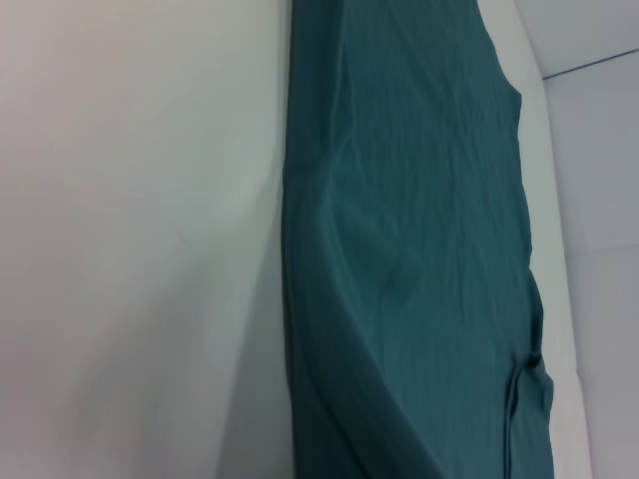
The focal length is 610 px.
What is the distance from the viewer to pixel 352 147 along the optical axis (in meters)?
0.309

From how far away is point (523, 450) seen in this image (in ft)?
1.644

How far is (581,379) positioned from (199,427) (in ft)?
2.697

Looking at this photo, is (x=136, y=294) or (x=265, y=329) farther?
(x=265, y=329)

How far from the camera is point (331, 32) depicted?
29.3cm

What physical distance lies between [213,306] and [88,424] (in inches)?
2.42

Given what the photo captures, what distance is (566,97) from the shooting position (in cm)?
111.0

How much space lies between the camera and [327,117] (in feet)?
0.903

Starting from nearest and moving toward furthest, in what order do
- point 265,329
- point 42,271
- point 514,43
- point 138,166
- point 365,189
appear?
point 42,271 < point 138,166 < point 265,329 < point 365,189 < point 514,43

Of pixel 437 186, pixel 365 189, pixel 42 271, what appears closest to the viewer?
pixel 42 271

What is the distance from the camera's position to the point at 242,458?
20.8cm

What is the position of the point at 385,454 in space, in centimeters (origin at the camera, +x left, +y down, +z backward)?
(-2.7, 7.8, -22.4)

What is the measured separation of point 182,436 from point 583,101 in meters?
1.082

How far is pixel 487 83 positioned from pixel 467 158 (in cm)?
17.5

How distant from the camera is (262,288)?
9.34 inches

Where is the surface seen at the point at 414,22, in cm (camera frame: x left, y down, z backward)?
(-8.1, -17.5, -48.5)

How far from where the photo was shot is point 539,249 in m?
0.791

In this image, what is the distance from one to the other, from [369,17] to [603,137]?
0.776m

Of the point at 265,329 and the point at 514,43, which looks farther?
the point at 514,43

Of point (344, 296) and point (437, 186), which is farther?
point (437, 186)

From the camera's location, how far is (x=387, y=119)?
1.283 ft

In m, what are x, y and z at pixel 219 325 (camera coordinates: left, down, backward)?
(0.032, 0.029, -0.210)

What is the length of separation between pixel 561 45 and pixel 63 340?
1.115m
